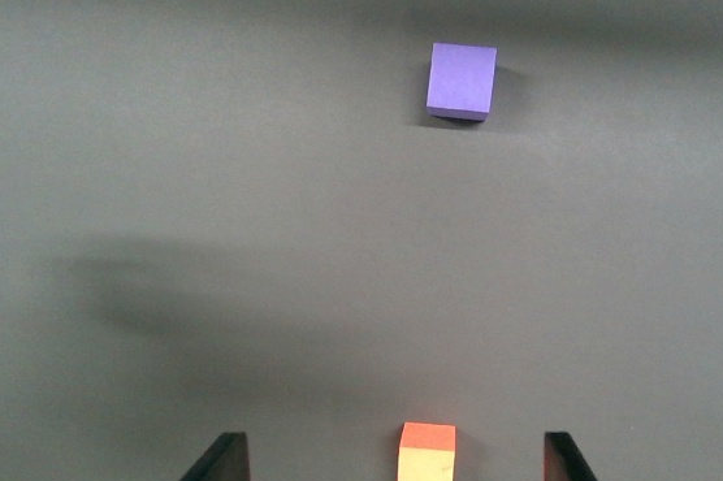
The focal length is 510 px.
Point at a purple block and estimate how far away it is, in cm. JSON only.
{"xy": [462, 79], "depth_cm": 48.0}
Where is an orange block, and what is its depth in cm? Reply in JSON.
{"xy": [427, 462], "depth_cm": 54.1}
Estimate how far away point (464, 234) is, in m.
0.561
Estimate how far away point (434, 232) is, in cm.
56.3
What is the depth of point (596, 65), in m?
0.525
